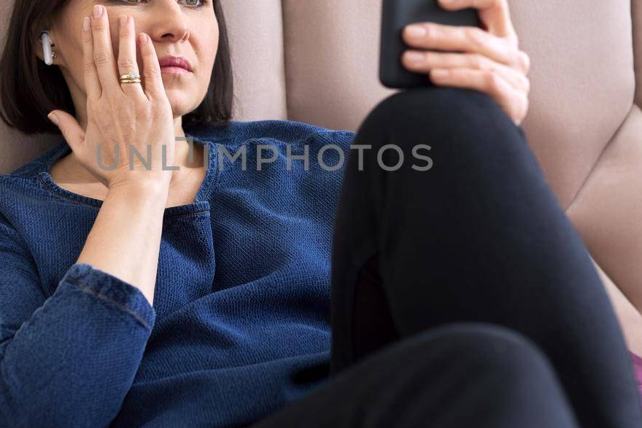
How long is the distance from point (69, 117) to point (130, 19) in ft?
0.46

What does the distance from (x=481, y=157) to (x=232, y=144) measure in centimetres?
54

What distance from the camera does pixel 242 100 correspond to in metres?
1.30

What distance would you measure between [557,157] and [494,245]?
2.52ft

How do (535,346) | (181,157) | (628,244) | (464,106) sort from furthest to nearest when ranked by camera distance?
(628,244) → (181,157) → (464,106) → (535,346)

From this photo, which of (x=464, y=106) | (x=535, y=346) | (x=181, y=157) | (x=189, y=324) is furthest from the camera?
(x=181, y=157)

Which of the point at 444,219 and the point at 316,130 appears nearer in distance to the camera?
the point at 444,219

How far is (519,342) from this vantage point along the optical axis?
54cm

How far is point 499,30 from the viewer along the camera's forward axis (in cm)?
82

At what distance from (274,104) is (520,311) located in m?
0.74

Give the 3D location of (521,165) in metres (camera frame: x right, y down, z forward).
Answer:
(0.15, -0.04, 0.70)

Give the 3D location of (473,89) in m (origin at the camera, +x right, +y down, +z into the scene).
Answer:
(0.13, -0.11, 0.79)

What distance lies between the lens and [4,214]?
3.29ft

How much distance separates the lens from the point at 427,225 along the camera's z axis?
0.68m

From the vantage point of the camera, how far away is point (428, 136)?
71 cm

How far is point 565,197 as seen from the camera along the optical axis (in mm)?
1392

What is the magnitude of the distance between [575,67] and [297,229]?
1.85ft

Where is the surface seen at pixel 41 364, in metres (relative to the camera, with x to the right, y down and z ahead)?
(-0.24, 0.13, 0.78)

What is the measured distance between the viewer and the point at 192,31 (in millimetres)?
1122

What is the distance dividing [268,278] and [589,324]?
1.41ft

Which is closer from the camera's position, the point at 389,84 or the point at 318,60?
the point at 389,84

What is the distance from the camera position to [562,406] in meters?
0.53

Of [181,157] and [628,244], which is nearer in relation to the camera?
[181,157]
